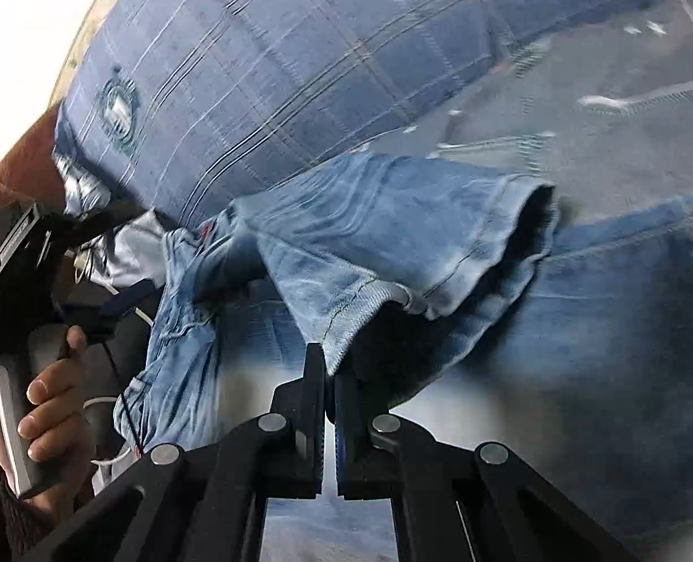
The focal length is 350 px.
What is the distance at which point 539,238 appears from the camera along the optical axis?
17.1cm

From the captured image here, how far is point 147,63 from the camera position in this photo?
0.404m

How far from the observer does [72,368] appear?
6.59 inches

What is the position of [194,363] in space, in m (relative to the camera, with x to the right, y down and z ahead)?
(-0.156, 0.088, 0.331)

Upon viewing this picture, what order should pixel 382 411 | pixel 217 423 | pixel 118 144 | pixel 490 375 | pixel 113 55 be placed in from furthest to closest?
pixel 118 144, pixel 113 55, pixel 217 423, pixel 490 375, pixel 382 411

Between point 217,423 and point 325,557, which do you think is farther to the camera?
point 217,423

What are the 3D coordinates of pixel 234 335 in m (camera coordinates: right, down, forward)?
(-0.105, 0.052, 0.313)

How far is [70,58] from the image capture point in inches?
22.83

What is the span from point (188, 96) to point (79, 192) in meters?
0.295

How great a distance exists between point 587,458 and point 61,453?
10.75 inches

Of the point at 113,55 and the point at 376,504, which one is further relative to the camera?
the point at 113,55

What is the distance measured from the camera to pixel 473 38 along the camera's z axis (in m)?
0.300

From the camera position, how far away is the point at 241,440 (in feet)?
0.235

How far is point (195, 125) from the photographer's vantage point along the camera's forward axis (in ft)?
1.501

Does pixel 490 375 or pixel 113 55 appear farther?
pixel 113 55

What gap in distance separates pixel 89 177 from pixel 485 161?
0.661 m

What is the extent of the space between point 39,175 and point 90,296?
1.300 feet

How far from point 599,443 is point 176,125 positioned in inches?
23.96

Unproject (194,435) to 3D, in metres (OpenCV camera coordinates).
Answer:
(-0.136, 0.144, 0.276)

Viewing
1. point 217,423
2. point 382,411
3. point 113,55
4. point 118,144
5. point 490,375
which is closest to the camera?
point 382,411

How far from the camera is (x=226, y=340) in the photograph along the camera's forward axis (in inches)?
12.55

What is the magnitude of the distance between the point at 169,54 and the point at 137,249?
1.127 feet

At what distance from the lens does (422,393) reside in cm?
17.9
